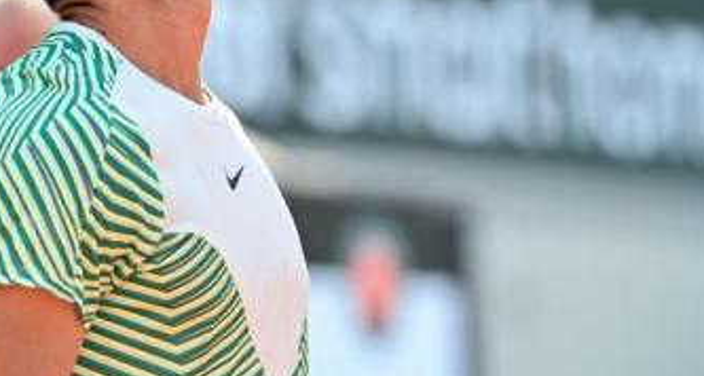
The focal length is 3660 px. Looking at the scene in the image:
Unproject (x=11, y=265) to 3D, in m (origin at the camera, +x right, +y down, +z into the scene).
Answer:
(-0.30, 0.07, 3.27)

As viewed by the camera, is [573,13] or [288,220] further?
[573,13]

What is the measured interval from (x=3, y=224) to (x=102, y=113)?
6.3 inches

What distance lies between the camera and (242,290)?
3.45m

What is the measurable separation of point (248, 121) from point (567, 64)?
2.46m

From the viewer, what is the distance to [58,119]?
335 centimetres

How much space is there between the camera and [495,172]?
16011 millimetres

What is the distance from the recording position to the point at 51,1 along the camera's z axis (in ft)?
11.8

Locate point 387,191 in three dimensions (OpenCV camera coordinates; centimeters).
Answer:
(10, 1, 1044)

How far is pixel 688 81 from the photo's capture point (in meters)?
17.0

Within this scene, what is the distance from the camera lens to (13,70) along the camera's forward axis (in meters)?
3.43

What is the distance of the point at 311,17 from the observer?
14796 millimetres

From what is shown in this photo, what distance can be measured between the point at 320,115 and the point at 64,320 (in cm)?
1155

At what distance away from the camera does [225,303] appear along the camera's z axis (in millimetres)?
3430

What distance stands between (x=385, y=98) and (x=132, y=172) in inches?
469

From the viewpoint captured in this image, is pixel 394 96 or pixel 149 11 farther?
pixel 394 96

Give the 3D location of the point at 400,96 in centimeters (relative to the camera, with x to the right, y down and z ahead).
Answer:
(20, -39, 1536)

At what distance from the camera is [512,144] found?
1608 cm

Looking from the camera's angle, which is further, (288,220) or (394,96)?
(394,96)

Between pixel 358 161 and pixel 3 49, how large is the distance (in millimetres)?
6347

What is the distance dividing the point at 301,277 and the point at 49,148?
342 millimetres
